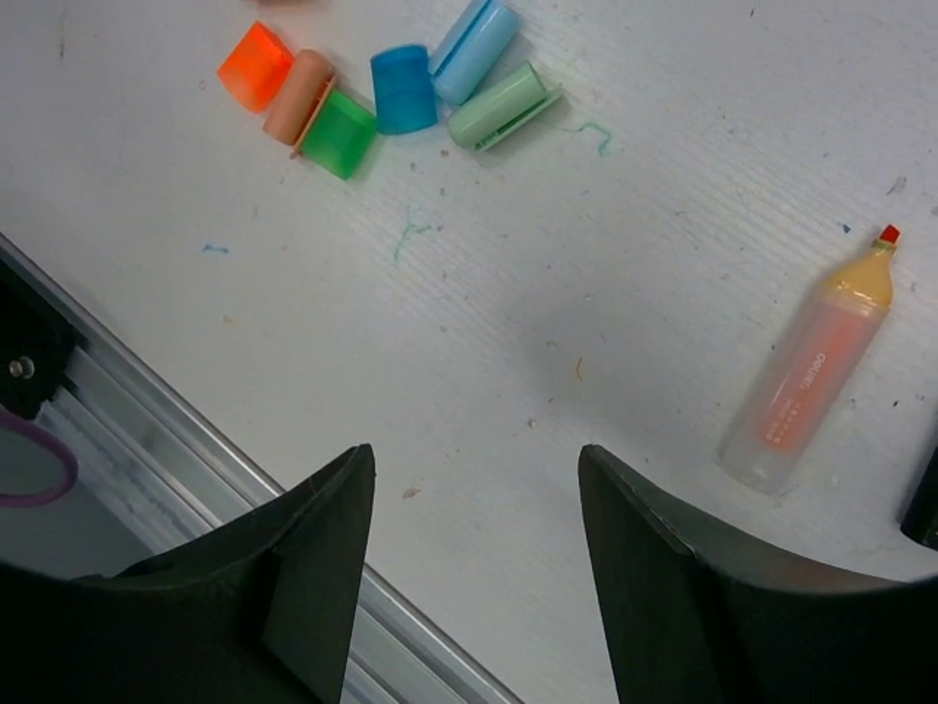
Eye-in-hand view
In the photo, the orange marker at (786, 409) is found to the right of the gripper.
